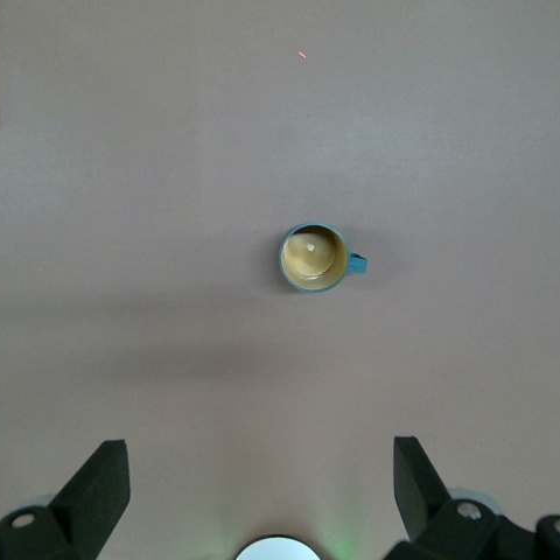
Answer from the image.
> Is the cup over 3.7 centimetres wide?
yes
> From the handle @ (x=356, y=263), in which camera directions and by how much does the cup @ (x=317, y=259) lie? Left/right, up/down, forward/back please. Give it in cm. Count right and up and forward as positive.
(-4.7, 0.6, 3.9)
